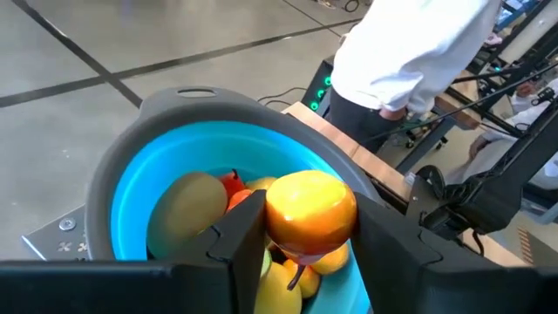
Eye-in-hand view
Question: I want to know how far the point at (97, 98) is from the camera.
Answer: about 1.642m

Question: Estimate the real-world distance between the point at (86, 20) and the point at (156, 56).
Answer: about 0.598m

Question: Determine whether the point at (317, 296) or the point at (156, 56) is closer to the camera.
Answer: the point at (317, 296)

Question: Checking: how far is the point at (86, 20) from my camera right now?
Answer: about 2.155m

Question: Which of these is closer to the viewer: the point at (248, 257) or the point at (484, 240)?
Answer: the point at (248, 257)

Question: How far does the camera sit from the point at (316, 194)?
Answer: about 0.088m

